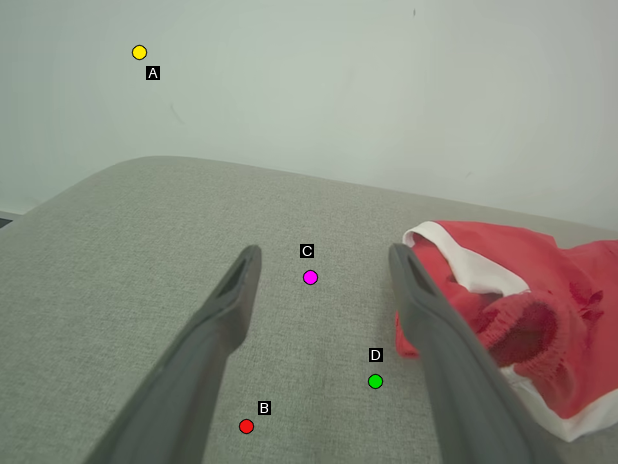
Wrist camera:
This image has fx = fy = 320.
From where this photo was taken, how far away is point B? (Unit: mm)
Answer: 163mm
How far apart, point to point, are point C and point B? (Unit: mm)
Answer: 122mm
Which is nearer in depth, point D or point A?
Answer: point D
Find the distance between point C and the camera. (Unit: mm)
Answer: 257mm
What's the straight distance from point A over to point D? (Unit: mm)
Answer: 651mm
